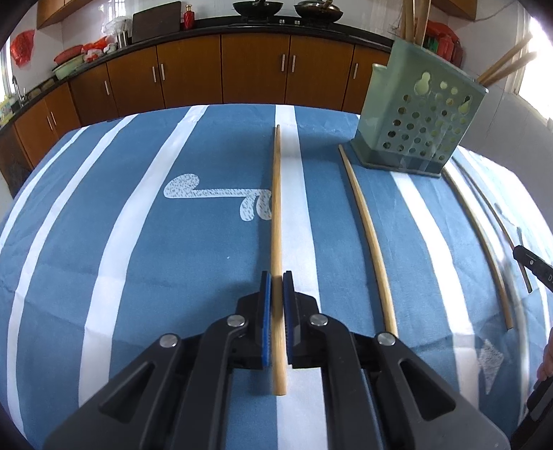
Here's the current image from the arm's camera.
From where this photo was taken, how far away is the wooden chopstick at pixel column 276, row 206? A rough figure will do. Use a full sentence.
The camera sees the wooden chopstick at pixel column 276, row 206 at a depth of 7 inches.

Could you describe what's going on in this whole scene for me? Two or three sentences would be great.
A black two-fingered gripper reaches over a table covered with a blue and white striped cloth, with a slim wooden stick between its fingers. More sticks lie on the cloth, and a green-grey holder with holes in its side stands toward the upper right, while part of another black gripper shows at the right edge. Behind the table are brown cabinets under a dark countertop with pans on it.

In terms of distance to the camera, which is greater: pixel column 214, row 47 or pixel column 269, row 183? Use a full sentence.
Out of pixel column 214, row 47 and pixel column 269, row 183, the one further from the camera is pixel column 214, row 47.

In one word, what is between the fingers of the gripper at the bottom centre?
Chopstick

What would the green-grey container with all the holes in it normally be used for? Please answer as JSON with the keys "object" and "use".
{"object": "perforated utensil holder", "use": "storing utensils upright and letting them drain"}

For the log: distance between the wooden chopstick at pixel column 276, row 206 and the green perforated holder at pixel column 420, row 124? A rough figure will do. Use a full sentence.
The wooden chopstick at pixel column 276, row 206 and the green perforated holder at pixel column 420, row 124 sit about 7 inches from each other.

